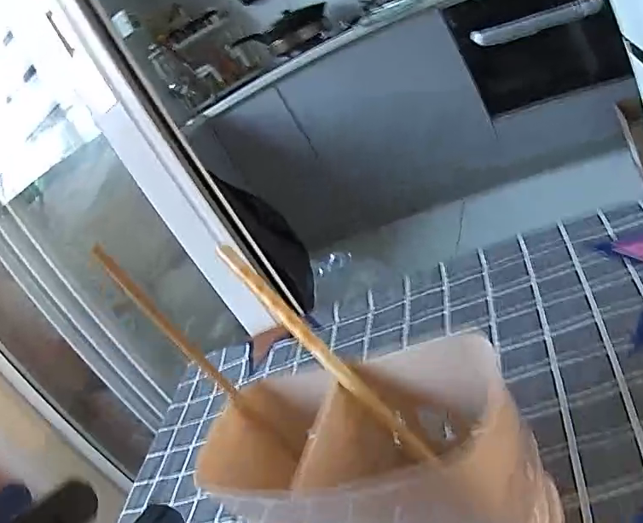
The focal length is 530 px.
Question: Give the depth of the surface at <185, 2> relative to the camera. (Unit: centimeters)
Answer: 230.8 centimeters.

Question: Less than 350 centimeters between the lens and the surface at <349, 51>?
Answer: Yes.

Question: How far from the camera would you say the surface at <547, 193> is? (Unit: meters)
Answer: 1.688 meters.

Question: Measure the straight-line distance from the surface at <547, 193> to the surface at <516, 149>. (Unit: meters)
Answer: 0.224 meters.

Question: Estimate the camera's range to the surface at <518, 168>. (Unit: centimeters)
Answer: 184.8 centimeters.

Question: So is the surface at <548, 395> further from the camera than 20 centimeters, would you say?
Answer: Yes.

